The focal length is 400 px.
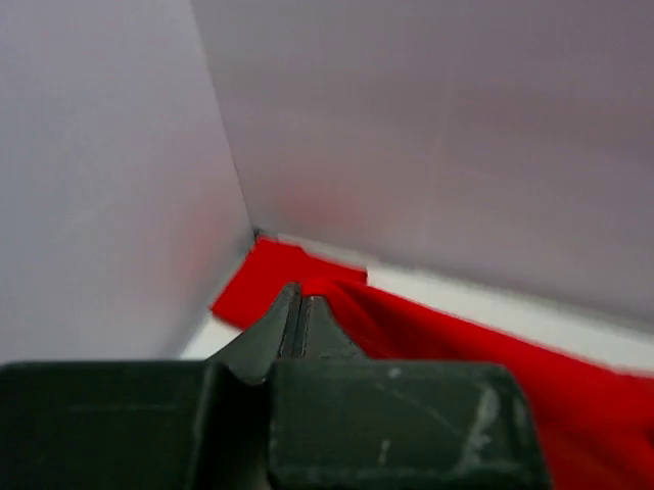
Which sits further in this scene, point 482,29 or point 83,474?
point 482,29

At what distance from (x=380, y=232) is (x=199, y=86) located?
40.9 cm

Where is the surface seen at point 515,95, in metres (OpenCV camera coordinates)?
(0.251, -0.197, 0.509)

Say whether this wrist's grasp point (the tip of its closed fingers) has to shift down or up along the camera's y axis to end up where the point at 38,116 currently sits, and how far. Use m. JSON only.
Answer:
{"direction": "up", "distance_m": 0.156}

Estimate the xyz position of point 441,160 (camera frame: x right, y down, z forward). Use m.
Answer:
(0.189, -0.136, 0.616)

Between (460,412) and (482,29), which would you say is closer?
(460,412)

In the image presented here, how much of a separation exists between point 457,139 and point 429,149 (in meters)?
0.04

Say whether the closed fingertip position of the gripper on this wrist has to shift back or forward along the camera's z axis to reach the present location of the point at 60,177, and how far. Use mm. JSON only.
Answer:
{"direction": "forward", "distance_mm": 307}

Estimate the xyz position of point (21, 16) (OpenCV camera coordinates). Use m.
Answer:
(-0.284, -0.222, 0.381)

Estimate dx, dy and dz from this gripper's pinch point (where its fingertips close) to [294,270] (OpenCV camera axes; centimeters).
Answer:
(-4.2, 2.4, 62.5)

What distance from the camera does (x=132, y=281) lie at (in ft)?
1.98

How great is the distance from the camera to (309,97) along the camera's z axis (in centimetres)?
62.6

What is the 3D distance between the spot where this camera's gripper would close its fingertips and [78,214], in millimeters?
452

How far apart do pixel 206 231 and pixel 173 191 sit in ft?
0.43

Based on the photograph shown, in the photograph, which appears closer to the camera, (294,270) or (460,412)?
(460,412)

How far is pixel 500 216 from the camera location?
647 mm

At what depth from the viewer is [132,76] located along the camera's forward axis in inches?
20.18

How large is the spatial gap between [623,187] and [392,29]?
37.7 centimetres

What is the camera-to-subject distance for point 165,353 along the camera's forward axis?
71.1cm

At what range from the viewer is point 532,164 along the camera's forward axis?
564 mm

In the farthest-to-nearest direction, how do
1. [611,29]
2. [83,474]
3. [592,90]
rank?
1. [592,90]
2. [611,29]
3. [83,474]

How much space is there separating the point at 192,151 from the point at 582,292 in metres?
0.71

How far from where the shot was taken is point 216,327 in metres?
0.74

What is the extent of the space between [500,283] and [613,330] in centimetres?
19.4

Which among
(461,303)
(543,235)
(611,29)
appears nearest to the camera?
(611,29)

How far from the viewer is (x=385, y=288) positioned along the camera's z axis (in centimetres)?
77.1

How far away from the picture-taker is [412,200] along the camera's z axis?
2.266 feet
